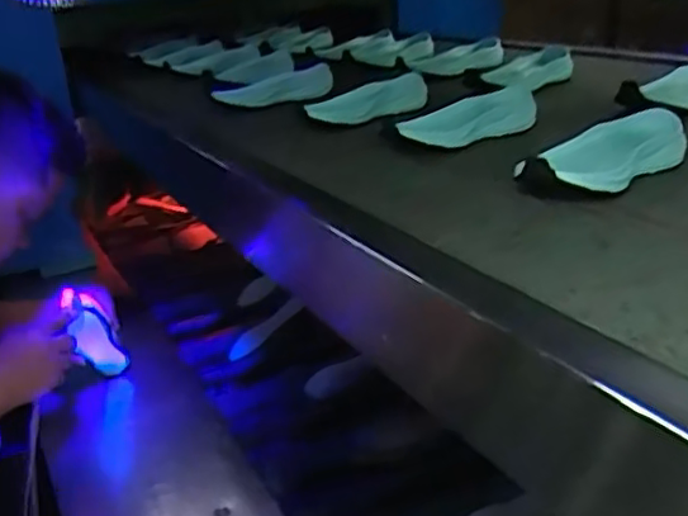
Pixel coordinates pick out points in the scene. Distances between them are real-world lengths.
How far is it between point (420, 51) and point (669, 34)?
1.502 ft

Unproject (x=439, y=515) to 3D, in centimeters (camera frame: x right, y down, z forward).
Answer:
(11.1, 30.4, 90.1)

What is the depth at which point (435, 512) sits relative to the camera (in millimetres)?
907

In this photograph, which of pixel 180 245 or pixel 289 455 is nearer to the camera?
pixel 289 455

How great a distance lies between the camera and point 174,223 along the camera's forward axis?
72.38 inches

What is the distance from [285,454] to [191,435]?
135 mm

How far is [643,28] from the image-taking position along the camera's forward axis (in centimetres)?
141.2

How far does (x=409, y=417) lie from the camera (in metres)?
1.028

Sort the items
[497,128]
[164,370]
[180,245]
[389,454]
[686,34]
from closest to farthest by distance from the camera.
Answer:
[497,128] < [389,454] < [164,370] < [686,34] < [180,245]

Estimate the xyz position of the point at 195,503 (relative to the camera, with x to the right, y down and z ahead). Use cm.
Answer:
(-17.8, 29.4, 88.5)

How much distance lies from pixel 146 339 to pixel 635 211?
1012mm

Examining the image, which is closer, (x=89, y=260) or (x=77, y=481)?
(x=77, y=481)

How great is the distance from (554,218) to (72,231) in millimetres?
1169

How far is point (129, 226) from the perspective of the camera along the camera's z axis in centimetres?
186.4

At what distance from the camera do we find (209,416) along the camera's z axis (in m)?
1.104

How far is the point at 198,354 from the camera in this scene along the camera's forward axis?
4.359 feet

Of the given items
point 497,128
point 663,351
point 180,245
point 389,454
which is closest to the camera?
point 663,351

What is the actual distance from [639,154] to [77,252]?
116.7 cm

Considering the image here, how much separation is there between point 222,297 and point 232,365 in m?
0.290

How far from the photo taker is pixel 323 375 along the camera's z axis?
1.182 metres

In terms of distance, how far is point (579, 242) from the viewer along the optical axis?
53.5cm

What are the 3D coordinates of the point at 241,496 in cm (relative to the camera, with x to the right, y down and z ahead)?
(-12.6, 29.0, 90.6)

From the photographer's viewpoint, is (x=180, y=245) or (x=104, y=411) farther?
(x=180, y=245)
